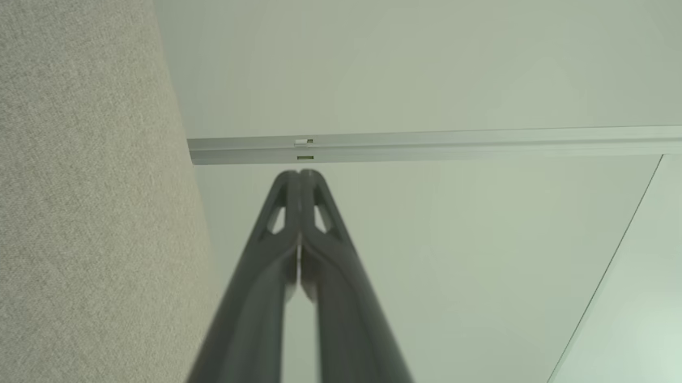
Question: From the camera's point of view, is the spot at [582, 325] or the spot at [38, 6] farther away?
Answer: The spot at [582, 325]

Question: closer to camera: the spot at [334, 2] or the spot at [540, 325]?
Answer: The spot at [334, 2]

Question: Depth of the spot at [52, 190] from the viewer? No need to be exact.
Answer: 191 mm

